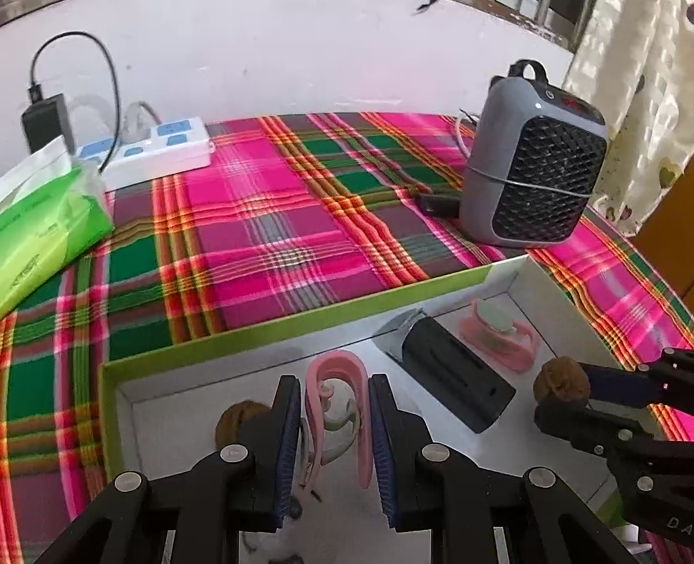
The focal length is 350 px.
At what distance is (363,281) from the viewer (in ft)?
0.707

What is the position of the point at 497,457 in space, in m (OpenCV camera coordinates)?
(0.075, 0.085, 0.146)

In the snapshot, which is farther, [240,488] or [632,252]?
[632,252]

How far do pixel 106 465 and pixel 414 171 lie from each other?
13.33 inches

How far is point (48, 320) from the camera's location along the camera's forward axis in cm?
15.5

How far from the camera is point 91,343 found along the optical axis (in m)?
0.152

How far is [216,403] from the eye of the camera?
0.145 m

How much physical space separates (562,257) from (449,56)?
0.368m

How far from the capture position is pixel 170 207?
24.4cm

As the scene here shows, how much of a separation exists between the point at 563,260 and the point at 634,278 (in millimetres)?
117

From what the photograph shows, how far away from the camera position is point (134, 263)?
0.197 meters

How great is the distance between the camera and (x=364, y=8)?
0.358 meters

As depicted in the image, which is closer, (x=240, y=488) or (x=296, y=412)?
(x=240, y=488)

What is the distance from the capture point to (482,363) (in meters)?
0.159

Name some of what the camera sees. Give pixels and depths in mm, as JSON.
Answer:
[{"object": "pink clip", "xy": [332, 382], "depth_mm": 120}]

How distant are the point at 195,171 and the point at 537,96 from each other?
0.280 meters

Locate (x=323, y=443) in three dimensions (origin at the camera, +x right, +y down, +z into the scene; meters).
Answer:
(-0.007, 0.053, 0.107)

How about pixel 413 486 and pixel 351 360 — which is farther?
pixel 351 360
